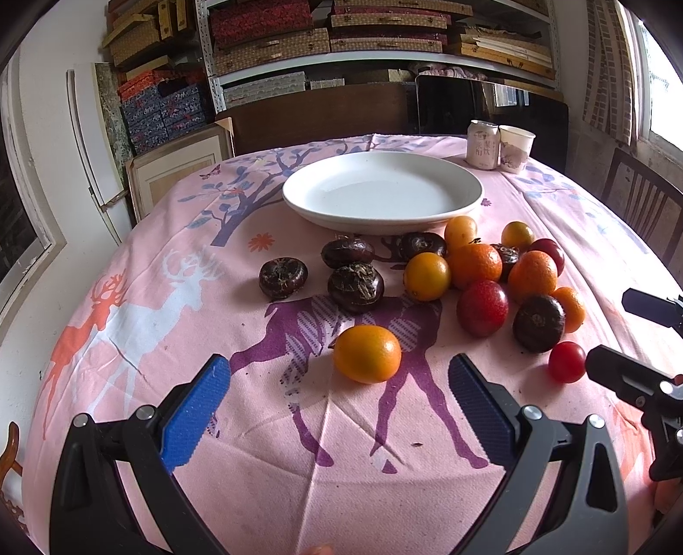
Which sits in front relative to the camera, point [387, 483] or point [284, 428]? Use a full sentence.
When point [387, 483] and point [284, 428] are compared by distance to the camera, the closer is point [387, 483].
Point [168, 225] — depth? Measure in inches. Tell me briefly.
The picture puts point [168, 225] at a depth of 13.9 inches.
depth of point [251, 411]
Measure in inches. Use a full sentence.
In this image, the depth of point [251, 411] is roughly 5.8 inches.
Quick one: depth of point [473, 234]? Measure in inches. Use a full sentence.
Seen from the camera, point [473, 234] lies at a depth of 8.4 inches.
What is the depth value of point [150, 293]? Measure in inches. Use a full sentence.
Seen from the camera, point [150, 293] lies at a depth of 9.4 inches.
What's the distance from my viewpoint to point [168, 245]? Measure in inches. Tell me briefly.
Point [168, 245] has a depth from the camera of 12.1 inches.
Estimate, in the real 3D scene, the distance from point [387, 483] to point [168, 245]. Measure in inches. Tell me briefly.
Going straight from point [387, 483] to point [168, 245] covers 14.3 inches.
